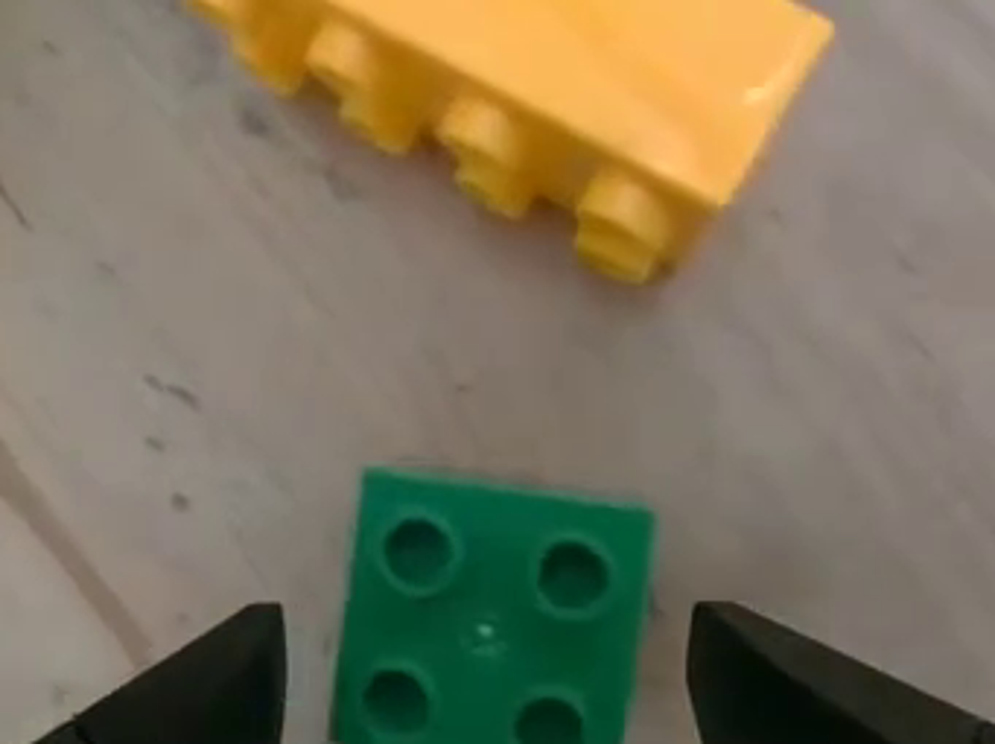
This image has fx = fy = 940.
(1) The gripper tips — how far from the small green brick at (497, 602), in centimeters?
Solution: 0.9 cm
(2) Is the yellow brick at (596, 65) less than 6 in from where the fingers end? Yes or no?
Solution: Yes
